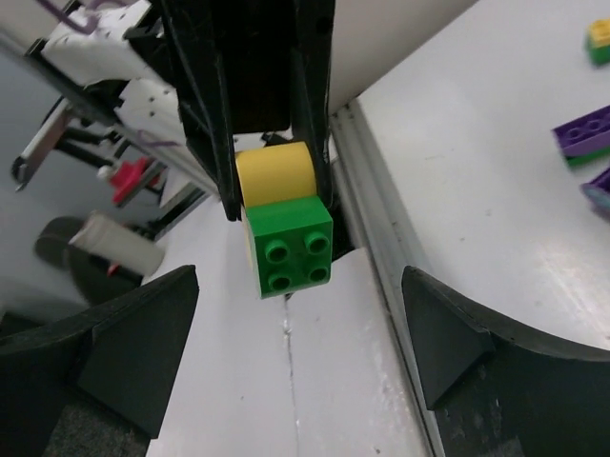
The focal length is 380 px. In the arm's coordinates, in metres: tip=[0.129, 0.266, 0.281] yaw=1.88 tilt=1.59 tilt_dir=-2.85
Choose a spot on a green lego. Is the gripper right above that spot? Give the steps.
Green lego: at (289, 232)
Where the gripper would land: (298, 273)
Error right in the image ≈ 0.008 m (as if seen from straight overhead; perspective puts the point's pixel left of the landing spot)
Error up in the image ≈ 0.007 m
Image right, in the arm's axes = (cos(yaw), sin(yaw)) = (cos(1.88), sin(1.88)) = (-0.304, 0.953)
Image up, in the arm's axes = (-sin(yaw), cos(yaw)) = (-0.953, -0.304)
Move = error right × image right + error up × image up = 0.008 × (-0.304, 0.953) + 0.007 × (-0.953, -0.304) = (-0.009, 0.005) m
Target = tip + move = (0.129, 0.266) + (-0.009, 0.005) = (0.120, 0.271) m
Distance to move = √((-0.009)² + 0.005²) = 0.010 m
Lined up (within 0.02 m)? 0.010 < 0.02, so yes
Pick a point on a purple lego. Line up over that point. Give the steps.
Purple lego: at (585, 135)
Where the gripper would land: (298, 273)
Error right in the image ≈ 0.155 m
Error up in the image ≈ 0.217 m
Image right, in the arm's axes = (cos(yaw), sin(yaw)) = (cos(1.88), sin(1.88)) = (-0.304, 0.953)
Image up, in the arm's axes = (-sin(yaw), cos(yaw)) = (-0.953, -0.304)
Move = error right × image right + error up × image up = 0.155 × (-0.304, 0.953) + 0.217 × (-0.953, -0.304) = (-0.254, 0.082) m
Target = tip + move = (0.129, 0.266) + (-0.254, 0.082) = (-0.125, 0.348) m
Distance to move = √((-0.254)² + 0.082²) = 0.267 m
Lined up to begin with (within 0.02 m)? 0.267 ≥ 0.02, so no
